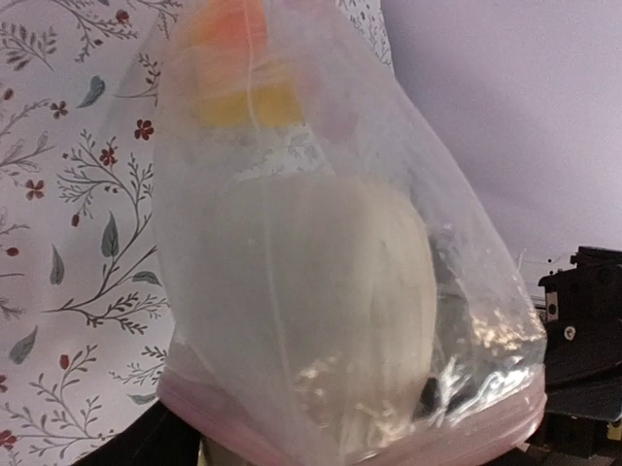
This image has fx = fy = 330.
In camera coordinates, the spot at (171, 443) has a depth of 2.6 inches.
From the viewpoint, the spot at (544, 240) is farther than the spot at (72, 378) by approximately 17.5 inches.
The spot at (33, 321) sits 6.3 inches from the camera.
Comparing how far the spot at (472, 18) and the spot at (100, 365) are from the camera, the nearer is the spot at (100, 365).
The z-distance from the camera to the spot at (50, 111) is 6.3 inches.
Taking depth into account, the spot at (72, 378) and the spot at (50, 111) are 7.3 inches apart.
